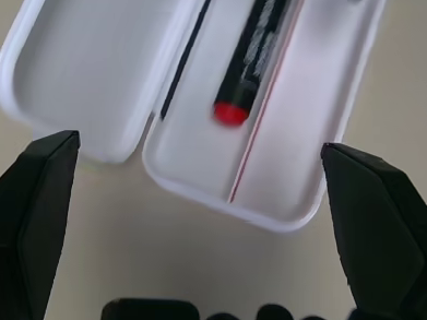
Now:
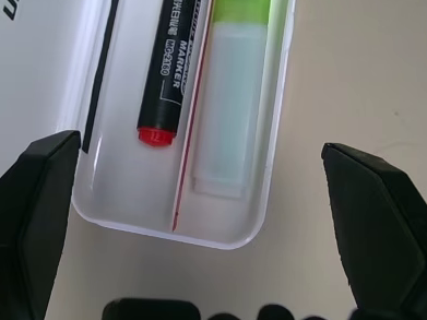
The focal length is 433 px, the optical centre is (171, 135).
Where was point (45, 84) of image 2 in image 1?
[141, 49]
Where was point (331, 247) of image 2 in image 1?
hidden
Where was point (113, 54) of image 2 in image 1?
[201, 36]
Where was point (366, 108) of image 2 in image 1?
out of view
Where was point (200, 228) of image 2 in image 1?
[256, 205]
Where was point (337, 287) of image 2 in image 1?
hidden
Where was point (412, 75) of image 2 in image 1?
out of view
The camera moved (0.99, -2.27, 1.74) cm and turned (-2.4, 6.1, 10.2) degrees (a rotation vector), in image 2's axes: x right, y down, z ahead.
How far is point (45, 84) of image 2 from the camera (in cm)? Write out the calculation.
Match in image 1: (141, 49)
Lens distortion: small
Without the rotation = (141, 49) rotated by (2.4, -6.1, -10.2) degrees = (77, 40)
Disparity in y = 40 - 84 = -44 px
Pixels from centre = 40 - 135 = -95 px
Depth = (focal length × move down - pixels from centre × move ahead) / disparity = (433 × (-2.27) - (-95) × 1.74) / (-44) = (-982.91 - (-165.3)) / (-44) = -817.61 / (-44) = 18.6 cm
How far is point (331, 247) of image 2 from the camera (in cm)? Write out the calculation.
Match in image 1: hidden, so can't triangulate
Depth by eye ≈ 18.4 cm
